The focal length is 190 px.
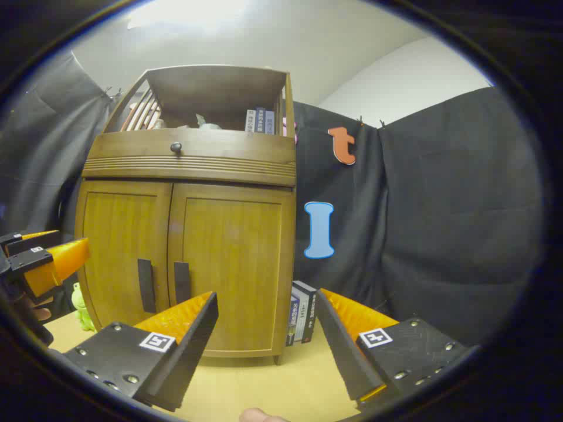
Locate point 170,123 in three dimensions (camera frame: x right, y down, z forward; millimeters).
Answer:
(-523, -493, 708)

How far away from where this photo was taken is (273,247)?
0.402m

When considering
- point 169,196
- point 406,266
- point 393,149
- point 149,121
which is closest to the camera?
point 169,196

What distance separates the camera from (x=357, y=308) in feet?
0.356

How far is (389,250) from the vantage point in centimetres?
88.8

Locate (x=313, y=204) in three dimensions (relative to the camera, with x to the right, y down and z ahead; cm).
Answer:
(15.3, -3.7, 88.8)

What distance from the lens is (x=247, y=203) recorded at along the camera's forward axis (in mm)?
398

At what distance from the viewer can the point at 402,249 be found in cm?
81.6

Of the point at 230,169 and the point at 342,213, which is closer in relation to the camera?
the point at 230,169

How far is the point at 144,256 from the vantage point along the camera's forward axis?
31.1cm

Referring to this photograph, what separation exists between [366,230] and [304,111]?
0.844 m

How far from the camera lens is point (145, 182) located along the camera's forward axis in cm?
33.1

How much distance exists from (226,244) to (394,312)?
3.147 ft

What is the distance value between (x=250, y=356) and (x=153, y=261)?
379 mm

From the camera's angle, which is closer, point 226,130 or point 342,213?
point 226,130

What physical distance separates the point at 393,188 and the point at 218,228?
1008mm

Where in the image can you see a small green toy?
[80,305]

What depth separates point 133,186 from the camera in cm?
32.0
